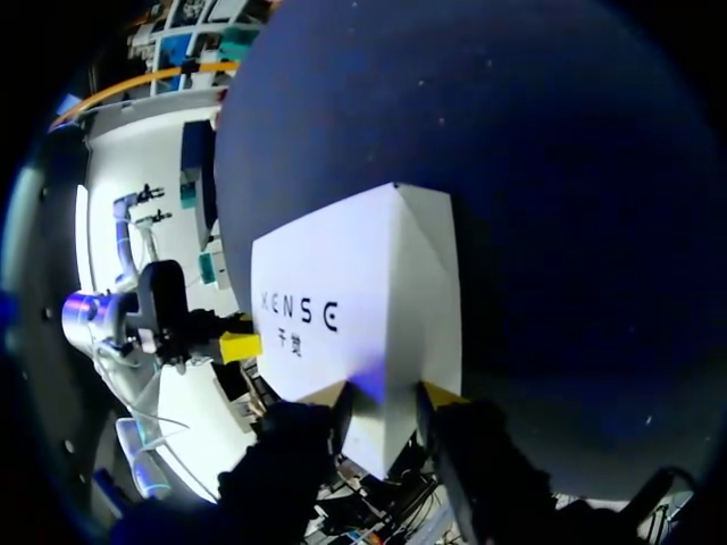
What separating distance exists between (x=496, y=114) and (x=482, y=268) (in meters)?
0.08

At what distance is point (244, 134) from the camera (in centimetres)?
30.3

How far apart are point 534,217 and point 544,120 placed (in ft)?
0.15

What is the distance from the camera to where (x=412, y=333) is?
0.316 feet

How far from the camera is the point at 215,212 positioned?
39.42 inches

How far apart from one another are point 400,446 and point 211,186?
140.1 centimetres

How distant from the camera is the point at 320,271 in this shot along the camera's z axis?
0.394 feet

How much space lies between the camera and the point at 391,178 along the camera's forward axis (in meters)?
0.13

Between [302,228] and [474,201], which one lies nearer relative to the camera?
[474,201]

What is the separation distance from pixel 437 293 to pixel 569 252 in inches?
2.51

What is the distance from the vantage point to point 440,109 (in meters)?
0.10

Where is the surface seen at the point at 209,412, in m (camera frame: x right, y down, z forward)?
(-2.369, 1.697, 2.360)

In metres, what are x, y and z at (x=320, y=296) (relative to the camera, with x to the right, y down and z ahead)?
(-0.030, 0.003, 0.120)

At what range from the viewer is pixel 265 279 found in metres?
0.19

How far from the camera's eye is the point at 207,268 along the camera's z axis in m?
2.13

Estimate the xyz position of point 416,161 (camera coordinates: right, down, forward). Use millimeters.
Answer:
(21, -72, 118)

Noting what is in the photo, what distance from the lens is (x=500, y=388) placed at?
0.12 meters

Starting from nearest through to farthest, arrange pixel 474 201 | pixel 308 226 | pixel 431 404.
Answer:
pixel 431 404
pixel 474 201
pixel 308 226

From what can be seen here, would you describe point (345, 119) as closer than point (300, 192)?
Yes

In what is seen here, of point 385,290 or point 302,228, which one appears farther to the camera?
point 302,228

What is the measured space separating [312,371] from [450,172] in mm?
136

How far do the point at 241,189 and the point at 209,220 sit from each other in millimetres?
912

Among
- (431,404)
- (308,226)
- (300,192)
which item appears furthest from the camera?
(300,192)
